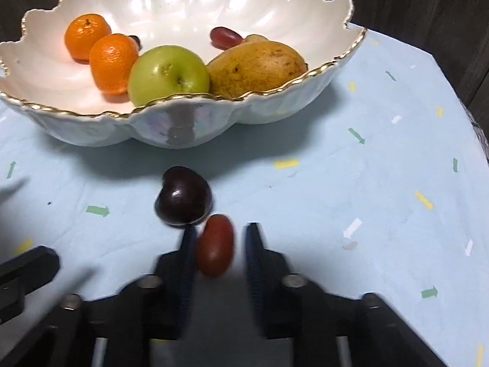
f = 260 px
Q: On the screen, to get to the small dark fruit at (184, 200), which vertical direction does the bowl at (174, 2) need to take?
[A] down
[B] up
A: A
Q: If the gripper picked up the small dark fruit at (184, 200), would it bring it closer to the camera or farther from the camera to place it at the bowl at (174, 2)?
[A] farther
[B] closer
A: A
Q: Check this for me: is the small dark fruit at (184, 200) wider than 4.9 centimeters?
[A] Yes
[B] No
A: B
